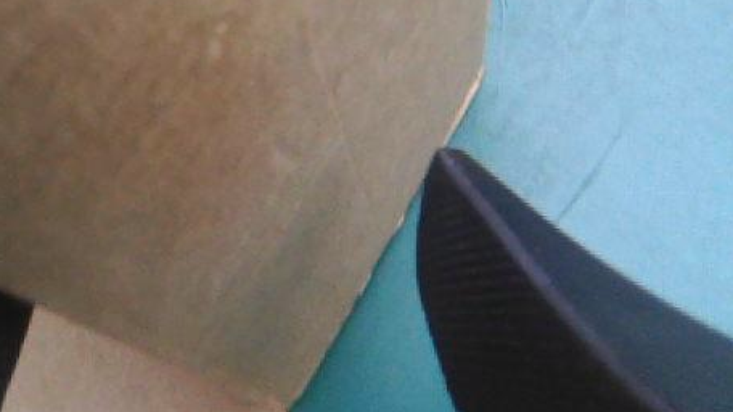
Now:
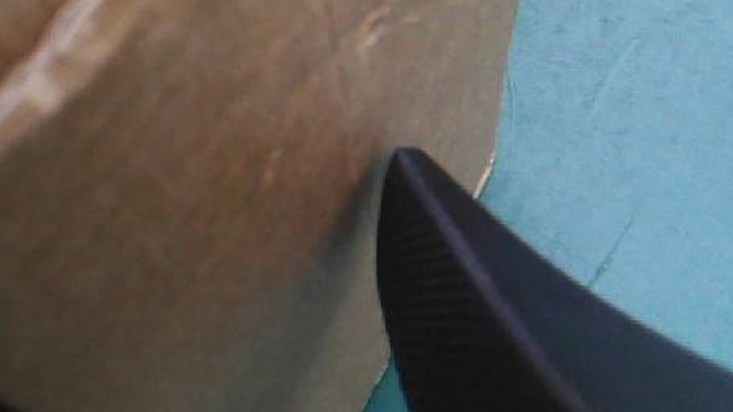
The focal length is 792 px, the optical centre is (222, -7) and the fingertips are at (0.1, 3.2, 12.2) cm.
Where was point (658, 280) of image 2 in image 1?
[645, 192]
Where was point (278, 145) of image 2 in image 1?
[224, 18]
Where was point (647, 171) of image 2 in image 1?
[637, 82]
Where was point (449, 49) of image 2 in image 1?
out of view
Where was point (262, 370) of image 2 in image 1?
[227, 259]
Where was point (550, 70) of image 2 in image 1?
out of view
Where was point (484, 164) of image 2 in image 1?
[472, 78]
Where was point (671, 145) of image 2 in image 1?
[662, 55]
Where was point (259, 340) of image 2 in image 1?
[221, 226]
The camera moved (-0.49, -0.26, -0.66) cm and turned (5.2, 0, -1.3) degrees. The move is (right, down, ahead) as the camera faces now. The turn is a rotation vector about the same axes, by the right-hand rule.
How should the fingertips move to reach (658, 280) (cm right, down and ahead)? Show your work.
Same point in image 1: (645, 192)
Lens distortion: small
Corrected for the turn = (645, 192) rotated by (-5.2, 0, 1.3) degrees = (651, 280)
Parallax in x = 651 − 658 = -7 px, too small to triangulate
Estimated depth ≈ 20.1 cm
Right of the camera ≈ 10.9 cm
Down from the camera ≈ 7.2 cm
Offset = (right, down, depth) − fingertips = (10.9, 7.2, 20.1) − (0.1, 3.2, 12.2) = (10.8, 4.0, 7.9) cm
Between the fingers? no
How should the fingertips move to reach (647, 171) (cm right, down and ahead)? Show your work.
Same point in image 1: (637, 82)
Lens distortion: small
Corrected for the turn = (637, 82) rotated by (-5.2, 0, 1.3) degrees = (640, 165)
Parallax in x = 640 − 647 = -7 px, too small to triangulate
Estimated depth ≈ 21.4 cm
Right of the camera ≈ 11.3 cm
Down from the camera ≈ 4.7 cm
Offset = (right, down, depth) − fingertips = (11.3, 4.7, 21.4) − (0.1, 3.2, 12.2) = (11.2, 1.5, 9.2) cm
Between the fingers? no
